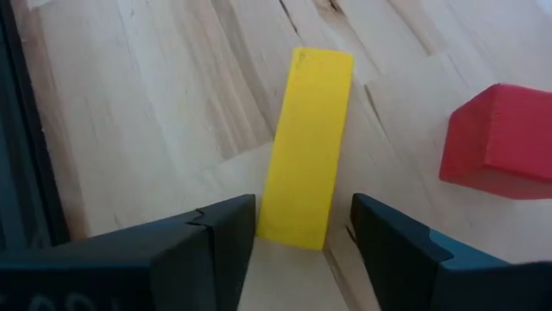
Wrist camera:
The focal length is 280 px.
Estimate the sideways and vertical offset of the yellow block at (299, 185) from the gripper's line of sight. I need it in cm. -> left by 0.3, up by 1.5
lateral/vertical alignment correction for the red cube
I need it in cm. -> right by 5.5, up by 2.8
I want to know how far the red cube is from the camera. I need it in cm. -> 8.2
